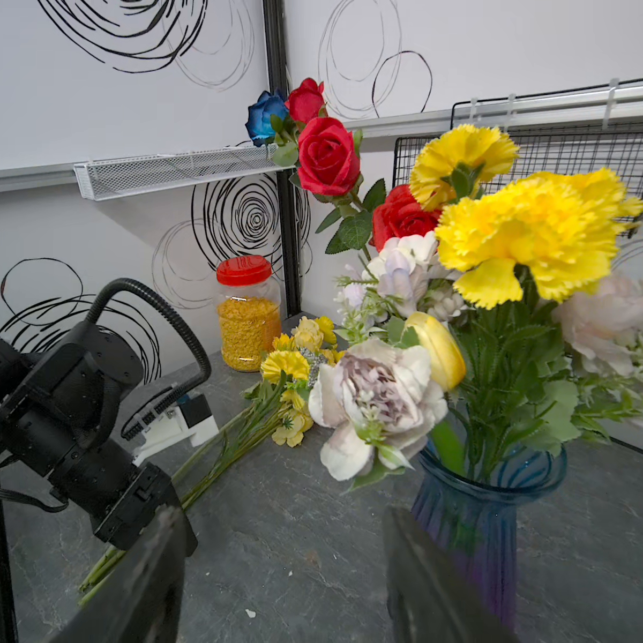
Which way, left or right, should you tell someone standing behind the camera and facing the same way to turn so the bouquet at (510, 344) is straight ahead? Right.
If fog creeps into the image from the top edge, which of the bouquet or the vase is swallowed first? The bouquet.
